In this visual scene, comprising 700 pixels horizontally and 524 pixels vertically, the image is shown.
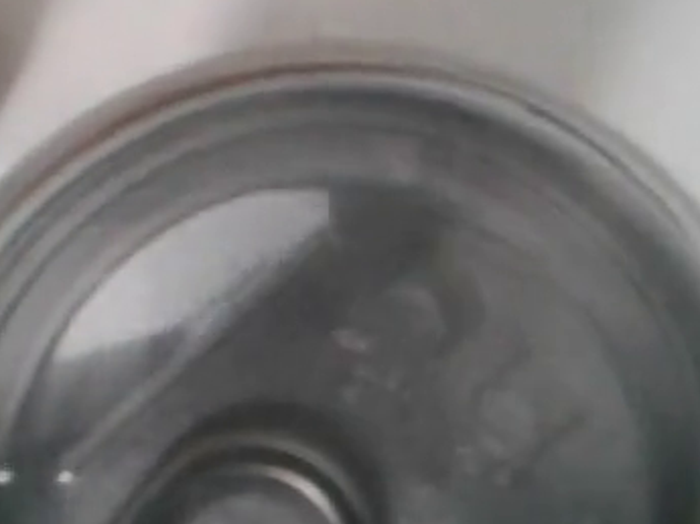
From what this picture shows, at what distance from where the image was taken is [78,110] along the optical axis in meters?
0.198

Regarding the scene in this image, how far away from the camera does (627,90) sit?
0.200 metres

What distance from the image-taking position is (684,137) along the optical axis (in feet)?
0.658

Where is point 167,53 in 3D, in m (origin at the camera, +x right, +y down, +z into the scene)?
(-0.037, -0.042, 0.197)

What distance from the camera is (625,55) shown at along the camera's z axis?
0.199m

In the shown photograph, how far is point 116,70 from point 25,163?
0.027m

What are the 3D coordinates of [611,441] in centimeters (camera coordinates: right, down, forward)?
(2.6, 1.7, 10.6)

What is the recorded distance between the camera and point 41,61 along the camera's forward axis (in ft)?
0.647

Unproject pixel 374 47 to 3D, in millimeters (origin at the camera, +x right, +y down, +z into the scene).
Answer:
(5, -43, 198)

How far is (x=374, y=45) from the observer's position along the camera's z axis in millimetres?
198

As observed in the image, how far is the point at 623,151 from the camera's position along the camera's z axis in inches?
7.88

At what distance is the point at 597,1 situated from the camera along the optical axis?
0.650ft

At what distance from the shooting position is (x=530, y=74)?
19.9 cm
